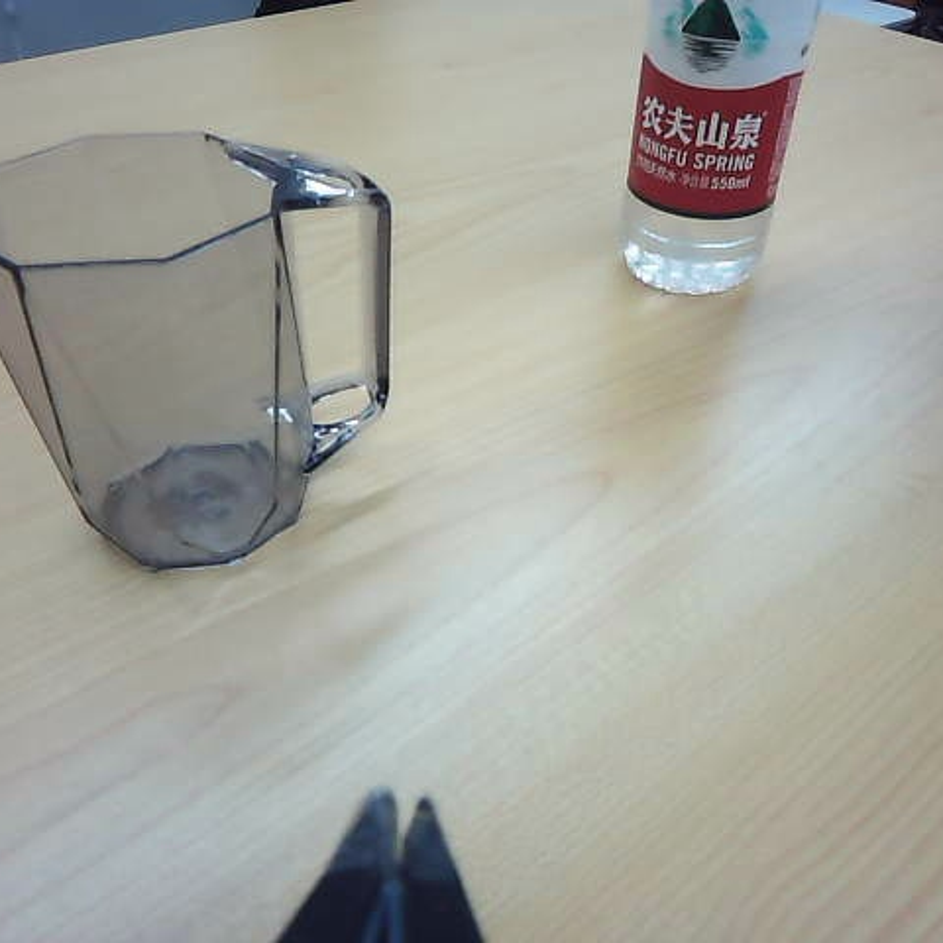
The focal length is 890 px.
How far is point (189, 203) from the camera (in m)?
0.251
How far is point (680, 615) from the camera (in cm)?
25.3
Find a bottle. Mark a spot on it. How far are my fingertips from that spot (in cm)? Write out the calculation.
Where the fingertips would meet: pixel (400, 831), depth ≈ 9.5 cm
Bottle: pixel (721, 59), depth ≈ 32.9 cm
Ahead = object depth - fingertip depth = 32.9 - 9.5 = 23.4 cm
Right of the fingertips ≈ 9.5 cm
Down from the fingertips ≈ -19.0 cm
Total distance = √(ahead² + right² + down²) = √(23.4² + 9.5² + (-19.0)²) = 31.6 cm
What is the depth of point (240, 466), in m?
0.245
